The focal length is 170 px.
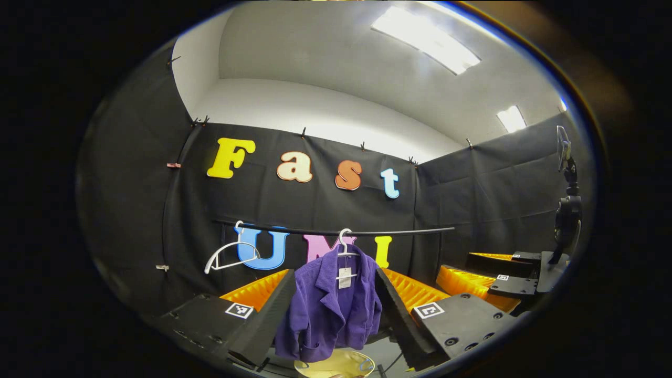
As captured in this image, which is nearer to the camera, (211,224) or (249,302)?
(249,302)

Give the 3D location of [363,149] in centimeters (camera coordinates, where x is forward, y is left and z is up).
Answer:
(138.4, -24.2, 40.9)

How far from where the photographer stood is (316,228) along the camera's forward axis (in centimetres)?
98.4

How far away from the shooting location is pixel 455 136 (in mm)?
2706

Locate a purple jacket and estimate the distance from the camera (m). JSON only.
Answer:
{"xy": [327, 306], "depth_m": 0.361}

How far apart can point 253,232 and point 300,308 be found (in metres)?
0.627

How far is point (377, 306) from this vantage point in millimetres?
459

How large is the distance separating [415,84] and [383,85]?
49.7cm

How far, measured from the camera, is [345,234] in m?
0.524

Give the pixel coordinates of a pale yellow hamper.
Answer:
(336, 365)

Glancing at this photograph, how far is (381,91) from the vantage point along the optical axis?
2.132 m

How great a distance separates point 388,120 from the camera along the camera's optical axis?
2.362m

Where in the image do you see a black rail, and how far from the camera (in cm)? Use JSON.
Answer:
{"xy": [399, 232], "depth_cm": 50.6}

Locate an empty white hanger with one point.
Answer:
(231, 257)

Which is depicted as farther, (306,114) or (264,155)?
(306,114)

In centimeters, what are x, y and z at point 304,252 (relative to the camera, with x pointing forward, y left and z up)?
(90.4, 17.5, -40.5)

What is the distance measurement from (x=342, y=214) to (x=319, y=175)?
0.329m

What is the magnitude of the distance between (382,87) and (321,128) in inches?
51.42

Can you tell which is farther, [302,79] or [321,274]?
[302,79]

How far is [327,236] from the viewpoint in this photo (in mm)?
983

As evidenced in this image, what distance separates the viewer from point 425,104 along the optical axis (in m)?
2.136
